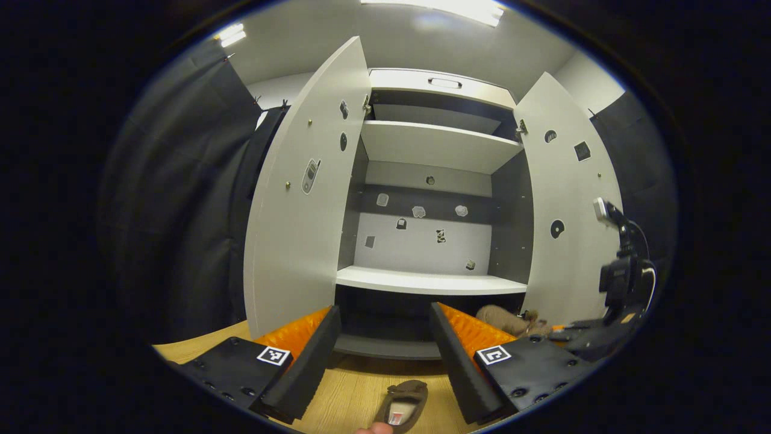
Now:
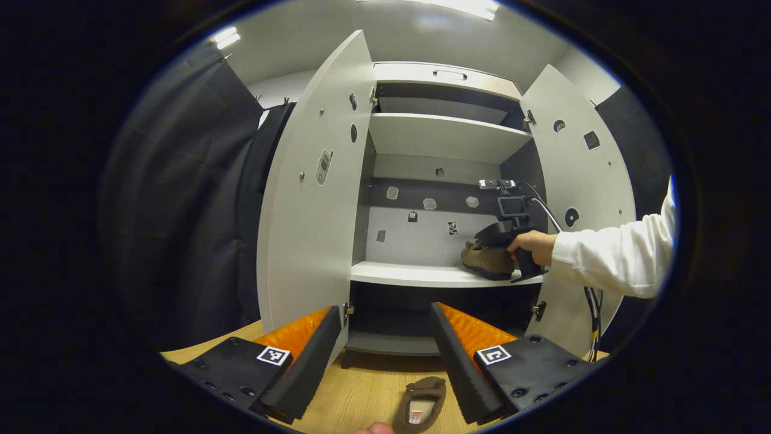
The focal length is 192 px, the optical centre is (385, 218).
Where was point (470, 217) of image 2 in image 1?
[459, 226]
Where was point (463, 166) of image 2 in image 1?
[454, 174]
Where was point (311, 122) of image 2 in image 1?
[299, 132]
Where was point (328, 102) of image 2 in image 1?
[318, 112]
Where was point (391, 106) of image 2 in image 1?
[385, 114]
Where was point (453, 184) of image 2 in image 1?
[443, 193]
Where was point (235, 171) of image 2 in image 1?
[231, 171]
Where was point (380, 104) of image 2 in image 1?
[374, 111]
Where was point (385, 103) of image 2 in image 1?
[379, 111]
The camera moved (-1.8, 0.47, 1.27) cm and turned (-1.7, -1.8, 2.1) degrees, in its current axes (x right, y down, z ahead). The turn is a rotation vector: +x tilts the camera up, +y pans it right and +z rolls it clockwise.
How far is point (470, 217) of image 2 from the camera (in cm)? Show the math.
In image 1: (459, 226)
Lens distortion: small
Corrected for the turn = (459, 226) rotated by (1.7, 1.8, -2.1) degrees = (466, 218)
Disparity in x = 466 - 470 = -4 px, too small to triangulate
Depth by eye ≈ 68.0 cm
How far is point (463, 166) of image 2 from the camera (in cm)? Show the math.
In image 1: (454, 174)
Lens distortion: too large to triangulate
Depth by eye ≈ 69.0 cm
